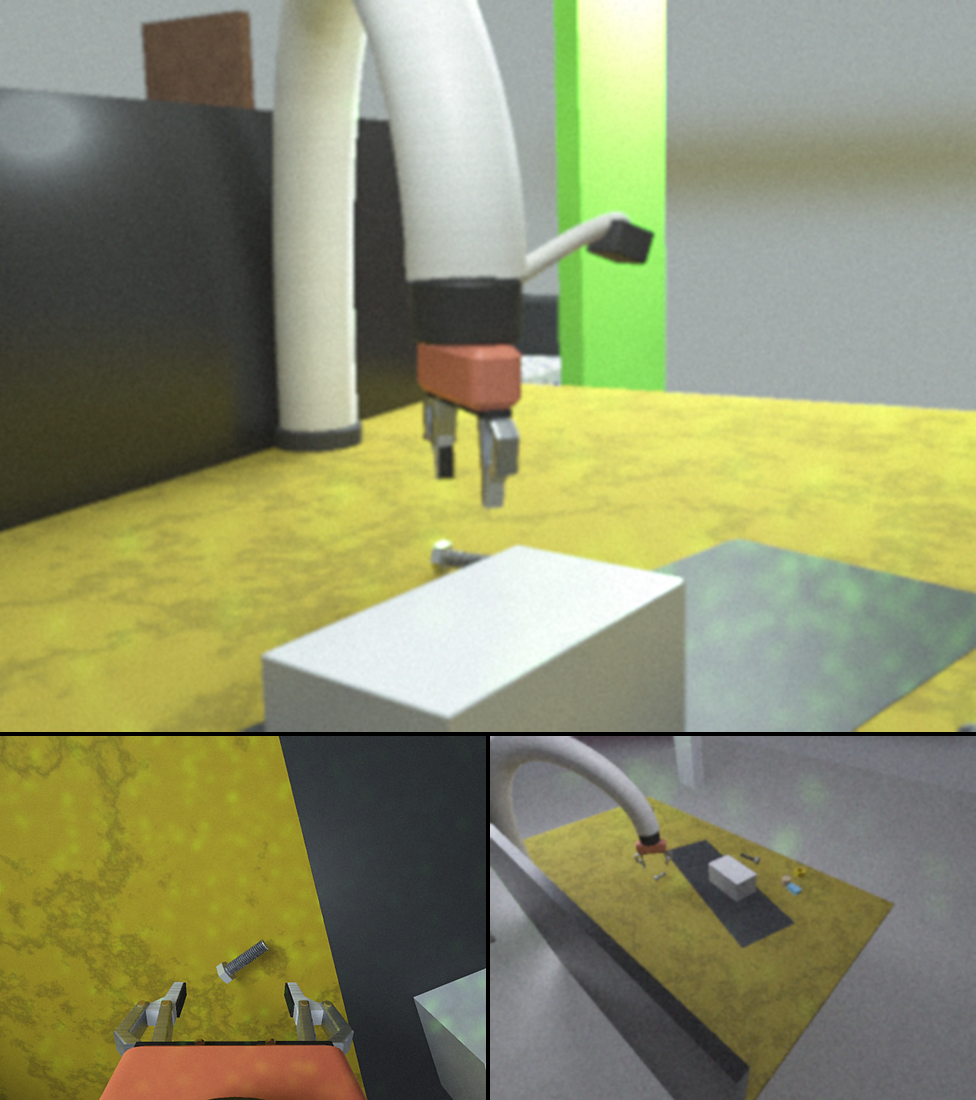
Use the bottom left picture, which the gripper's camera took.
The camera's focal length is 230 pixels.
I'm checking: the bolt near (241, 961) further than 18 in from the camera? no
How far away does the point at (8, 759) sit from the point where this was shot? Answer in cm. 16.3 cm
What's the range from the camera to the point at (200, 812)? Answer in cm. 17.9 cm
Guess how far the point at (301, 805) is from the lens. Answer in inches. 7.0 in
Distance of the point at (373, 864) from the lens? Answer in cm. 19.5 cm
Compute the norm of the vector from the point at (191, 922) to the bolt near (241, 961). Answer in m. 0.058 m
